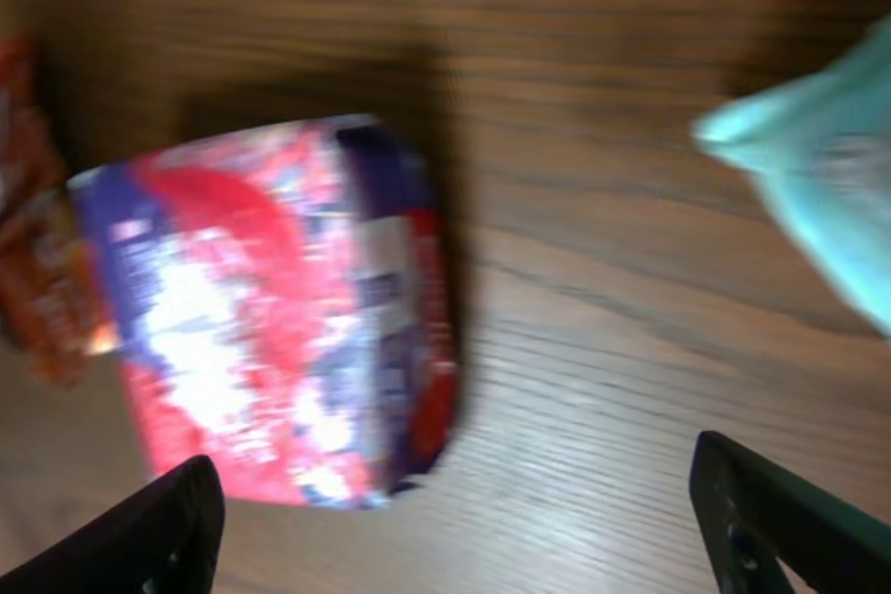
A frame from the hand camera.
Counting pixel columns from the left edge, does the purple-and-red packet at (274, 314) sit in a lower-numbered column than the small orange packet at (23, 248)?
no
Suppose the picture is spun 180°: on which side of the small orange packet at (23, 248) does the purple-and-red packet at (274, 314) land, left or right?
left
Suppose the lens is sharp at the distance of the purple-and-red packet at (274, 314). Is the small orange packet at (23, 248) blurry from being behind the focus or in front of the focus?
behind the focus
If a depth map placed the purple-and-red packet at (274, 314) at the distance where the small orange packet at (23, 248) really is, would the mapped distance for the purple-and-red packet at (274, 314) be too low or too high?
too high
